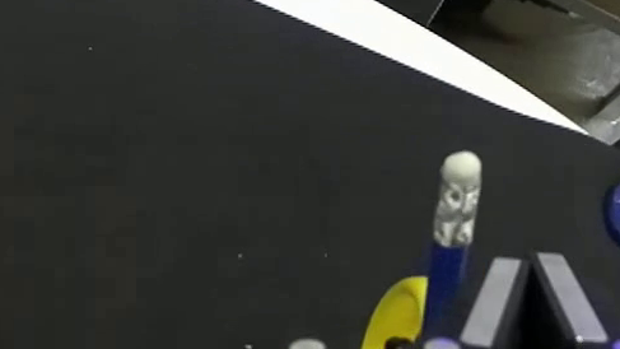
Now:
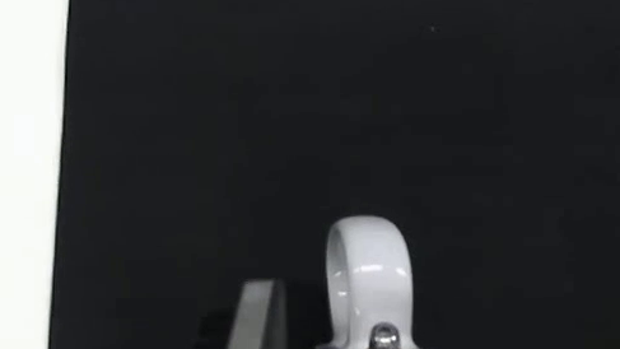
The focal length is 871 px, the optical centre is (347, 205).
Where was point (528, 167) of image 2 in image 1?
[134, 214]
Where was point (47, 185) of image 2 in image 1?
out of view
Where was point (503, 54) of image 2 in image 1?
[157, 98]
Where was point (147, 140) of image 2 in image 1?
out of view
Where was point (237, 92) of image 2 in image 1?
out of view
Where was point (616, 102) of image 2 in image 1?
[257, 185]
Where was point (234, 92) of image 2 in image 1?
out of view
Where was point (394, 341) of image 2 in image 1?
out of view
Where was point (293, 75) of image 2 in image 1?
out of view
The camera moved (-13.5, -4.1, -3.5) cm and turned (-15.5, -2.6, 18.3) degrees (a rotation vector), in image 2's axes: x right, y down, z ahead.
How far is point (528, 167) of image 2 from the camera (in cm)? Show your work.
Same point in image 1: (134, 214)
Lens distortion: small
Corrected for the turn = (134, 214) rotated by (15.5, 2.6, -18.3) degrees = (146, 41)
Parallax in x = 146 − 528 = -382 px
Pixels from centre = 146 − 347 = -201 px
Depth = (focal length × move right − pixels from centre × move ahead) ÷ parallax = (871 × (-13.5) − (-201) × (-3.5)) ÷ (-382) = (-11758.5 − 703.5) ÷ (-382) = -12462 ÷ (-382) = 32.6 cm
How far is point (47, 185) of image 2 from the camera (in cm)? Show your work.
Same point in image 1: out of view, so can't triangulate
Depth ≈ 30.7 cm
